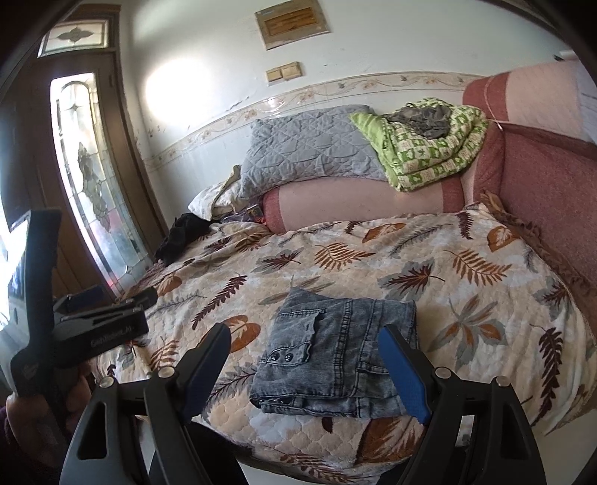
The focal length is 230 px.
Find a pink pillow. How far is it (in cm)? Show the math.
Position in the image: (295, 206)
Opposite edges: (360, 178), (365, 220)
Apparent span = √((365 - 360)² + (220 - 178)²) = 42 px
True span ≈ 15.1 cm
Distance = focal length · true span / apparent span = 230 · 15.1 / 42 = 82.7 cm
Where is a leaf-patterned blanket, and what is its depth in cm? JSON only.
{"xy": [494, 312], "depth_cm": 29.9}
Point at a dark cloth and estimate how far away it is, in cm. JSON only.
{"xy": [189, 228], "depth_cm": 96.6}
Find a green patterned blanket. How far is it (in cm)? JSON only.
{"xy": [413, 160], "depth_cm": 58.6}
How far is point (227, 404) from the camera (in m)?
0.310
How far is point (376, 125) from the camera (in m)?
0.668
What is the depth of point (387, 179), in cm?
69.8
